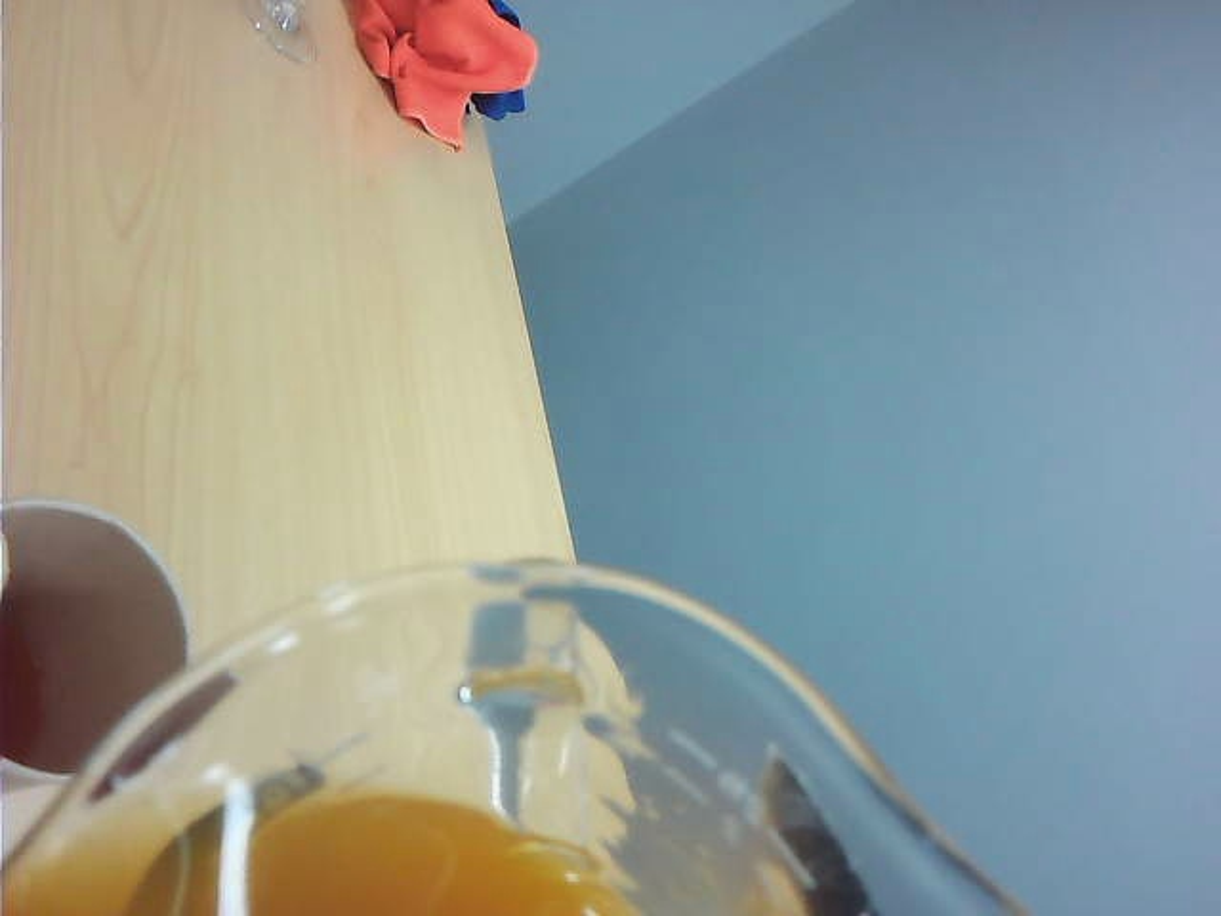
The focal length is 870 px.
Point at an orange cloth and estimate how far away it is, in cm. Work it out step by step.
Location: (443, 52)
Opposite edges: (374, 75), (533, 75)
Size in the image = 533 - 374 = 159 px
Actual size ≈ 14.9 cm
Depth = focal length · actual size / size in the image = 870 · 14.9 / 159 = 81.5 cm
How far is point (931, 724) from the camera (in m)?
1.510
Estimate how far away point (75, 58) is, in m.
0.447
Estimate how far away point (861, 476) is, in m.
1.728
